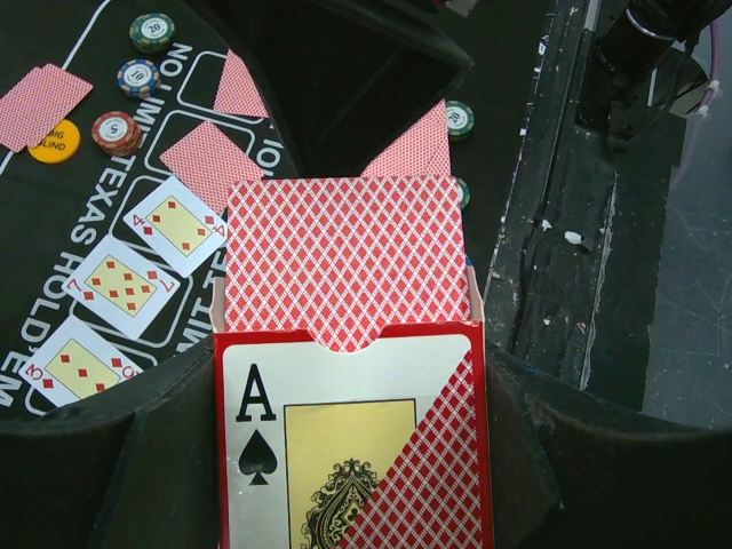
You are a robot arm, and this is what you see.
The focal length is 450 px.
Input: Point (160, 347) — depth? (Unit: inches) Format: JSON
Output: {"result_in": 15.2}
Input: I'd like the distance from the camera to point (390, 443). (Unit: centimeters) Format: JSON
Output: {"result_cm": 10.3}
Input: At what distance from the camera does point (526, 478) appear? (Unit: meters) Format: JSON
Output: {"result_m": 0.082}
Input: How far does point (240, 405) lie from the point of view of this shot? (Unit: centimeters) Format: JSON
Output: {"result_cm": 10.3}
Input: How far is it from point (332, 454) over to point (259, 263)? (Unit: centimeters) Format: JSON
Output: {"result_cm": 4.9}
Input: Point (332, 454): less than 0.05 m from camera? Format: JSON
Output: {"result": false}
